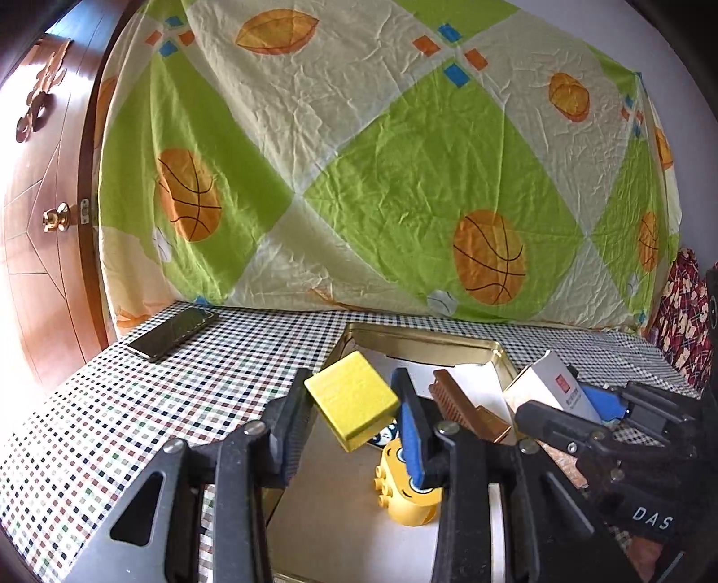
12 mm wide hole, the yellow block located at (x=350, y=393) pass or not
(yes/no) No
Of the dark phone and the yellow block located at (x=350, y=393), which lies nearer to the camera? yellow block
